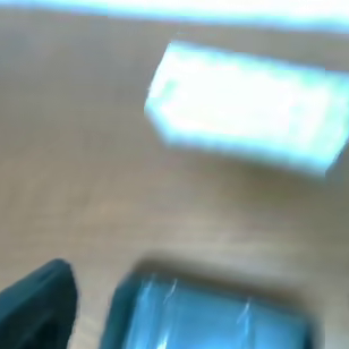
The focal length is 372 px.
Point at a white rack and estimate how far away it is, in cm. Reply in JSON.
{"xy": [250, 102], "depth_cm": 31.8}
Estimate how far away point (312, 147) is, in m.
0.346
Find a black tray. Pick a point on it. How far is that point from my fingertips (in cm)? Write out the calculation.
Where the fingertips would meet: pixel (218, 279), depth ≈ 9.8 cm
Black tray: pixel (207, 319), depth ≈ 35.0 cm
Forward = object depth - fingertip depth = 35.0 - 9.8 = 25.2 cm
Right of the fingertips ≈ -1.0 cm
Down from the fingertips ≈ 11.3 cm
Straight-line distance = √(forward² + right² + down²) = √(25.2² + (-1.0)² + 11.3²) = 27.6 cm
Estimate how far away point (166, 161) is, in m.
0.408
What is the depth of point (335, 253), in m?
0.357
